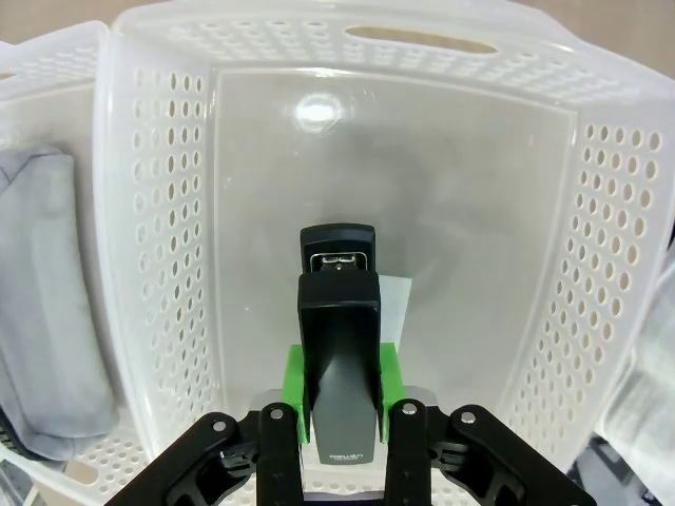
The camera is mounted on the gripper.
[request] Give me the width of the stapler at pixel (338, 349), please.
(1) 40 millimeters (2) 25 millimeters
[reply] 2
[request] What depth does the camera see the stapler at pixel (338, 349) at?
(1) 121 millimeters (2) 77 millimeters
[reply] 1
